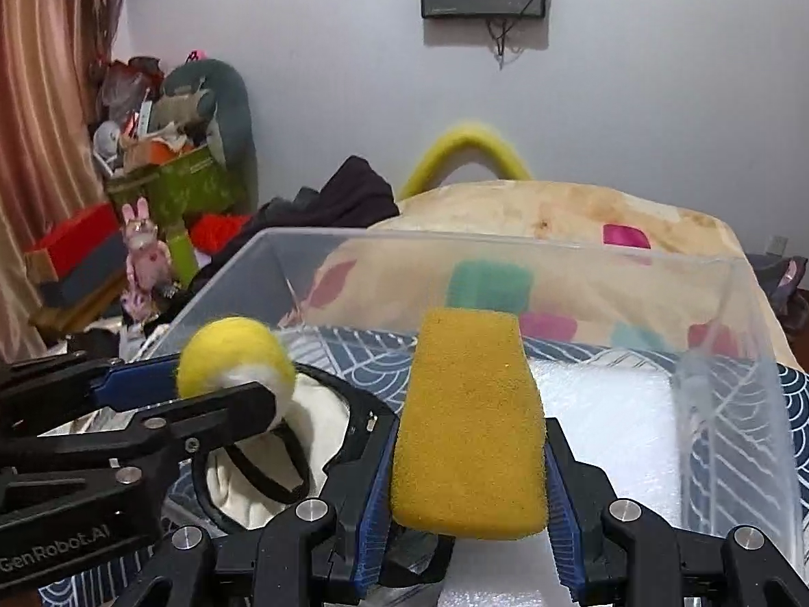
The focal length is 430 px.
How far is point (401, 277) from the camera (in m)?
0.22
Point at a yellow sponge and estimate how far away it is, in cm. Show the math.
Pixel: (469, 447)
Edges: (400, 424), (544, 424)
Size in the image = 544 - 400 = 144 px
Actual size: about 3.8 cm
Distance = focal length * actual size / size in the image = 430 * 3.8 / 144 = 11.3 cm
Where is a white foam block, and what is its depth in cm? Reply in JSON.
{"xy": [610, 404], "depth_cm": 16.1}
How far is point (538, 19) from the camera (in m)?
1.08
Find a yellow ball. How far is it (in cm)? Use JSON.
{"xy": [229, 351], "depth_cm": 13.3}
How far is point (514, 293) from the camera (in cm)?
20.1
